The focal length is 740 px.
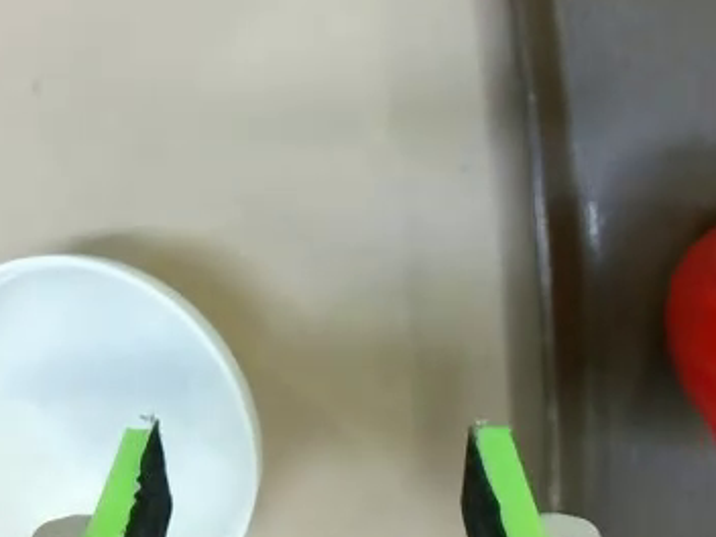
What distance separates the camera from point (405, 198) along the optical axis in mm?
232

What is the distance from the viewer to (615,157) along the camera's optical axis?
224 mm

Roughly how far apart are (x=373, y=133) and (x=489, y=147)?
37 mm

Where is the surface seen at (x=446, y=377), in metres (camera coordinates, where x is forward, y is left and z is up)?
(0.237, -0.029, -0.035)

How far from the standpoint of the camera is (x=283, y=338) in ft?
0.786

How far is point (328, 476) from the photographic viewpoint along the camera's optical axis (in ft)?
0.801

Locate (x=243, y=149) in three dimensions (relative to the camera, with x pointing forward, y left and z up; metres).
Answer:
(0.234, 0.037, 0.038)

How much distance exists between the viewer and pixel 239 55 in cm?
23.0

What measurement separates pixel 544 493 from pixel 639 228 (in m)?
0.093

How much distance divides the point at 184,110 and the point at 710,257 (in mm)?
168

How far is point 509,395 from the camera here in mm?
237

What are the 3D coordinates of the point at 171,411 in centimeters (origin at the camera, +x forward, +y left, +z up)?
(23.4, 6.1, -4.7)

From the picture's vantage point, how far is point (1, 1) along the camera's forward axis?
233 millimetres

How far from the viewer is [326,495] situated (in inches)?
9.65

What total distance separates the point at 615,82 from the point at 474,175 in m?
0.055

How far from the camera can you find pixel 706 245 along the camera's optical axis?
0.667 feet

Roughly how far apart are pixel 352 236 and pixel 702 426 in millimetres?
136

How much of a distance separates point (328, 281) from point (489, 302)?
52 millimetres
